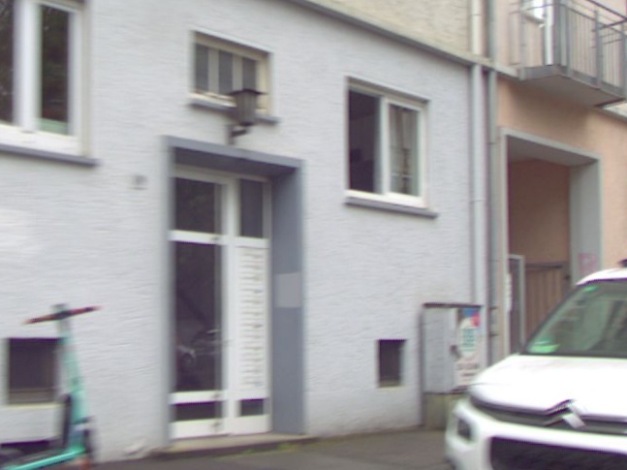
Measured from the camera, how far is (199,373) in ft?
35.0

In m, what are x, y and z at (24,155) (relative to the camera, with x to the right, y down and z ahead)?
(-2.22, -0.60, 7.21)

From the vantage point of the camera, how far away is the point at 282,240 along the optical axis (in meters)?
9.68

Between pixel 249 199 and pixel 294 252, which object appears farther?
pixel 249 199

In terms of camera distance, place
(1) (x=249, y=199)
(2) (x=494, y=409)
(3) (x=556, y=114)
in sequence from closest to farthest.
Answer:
(2) (x=494, y=409) < (1) (x=249, y=199) < (3) (x=556, y=114)

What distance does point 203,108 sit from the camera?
28.7 feet

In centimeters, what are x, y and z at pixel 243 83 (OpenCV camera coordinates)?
(-69, -139, 928)

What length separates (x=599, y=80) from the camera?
538 inches

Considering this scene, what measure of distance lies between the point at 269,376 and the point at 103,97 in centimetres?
330

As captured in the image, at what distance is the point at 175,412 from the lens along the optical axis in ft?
32.8

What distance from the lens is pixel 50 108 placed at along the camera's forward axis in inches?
324

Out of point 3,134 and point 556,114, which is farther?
point 556,114

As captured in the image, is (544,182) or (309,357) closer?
(309,357)

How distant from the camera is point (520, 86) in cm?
1337

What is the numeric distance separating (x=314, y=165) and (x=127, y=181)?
8.31 feet

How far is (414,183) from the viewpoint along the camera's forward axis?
39.0ft

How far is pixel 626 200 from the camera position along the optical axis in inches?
616

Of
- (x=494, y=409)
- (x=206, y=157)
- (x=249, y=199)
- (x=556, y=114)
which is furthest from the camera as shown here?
(x=556, y=114)

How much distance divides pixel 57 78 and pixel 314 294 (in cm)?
334

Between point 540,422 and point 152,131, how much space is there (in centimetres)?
421

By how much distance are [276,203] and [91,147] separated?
8.18ft

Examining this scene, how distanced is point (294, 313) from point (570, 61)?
23.5 ft

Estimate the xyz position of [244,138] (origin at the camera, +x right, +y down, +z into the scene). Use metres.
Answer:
(-0.67, -0.88, 9.15)
